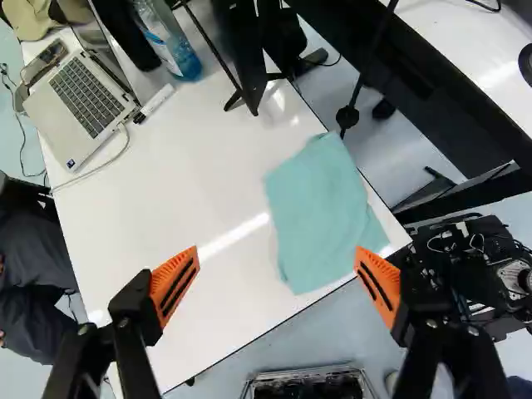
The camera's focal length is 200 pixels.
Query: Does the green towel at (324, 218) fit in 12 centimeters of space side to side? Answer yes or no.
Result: no
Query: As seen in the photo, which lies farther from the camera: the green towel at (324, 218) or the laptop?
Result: the laptop
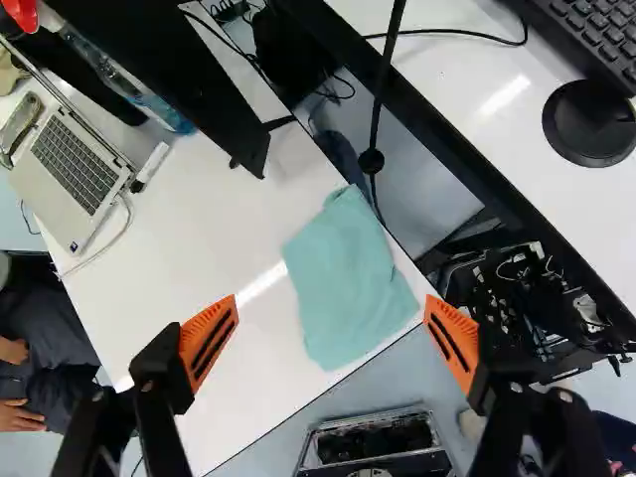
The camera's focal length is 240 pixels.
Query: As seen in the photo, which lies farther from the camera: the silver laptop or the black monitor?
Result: the silver laptop
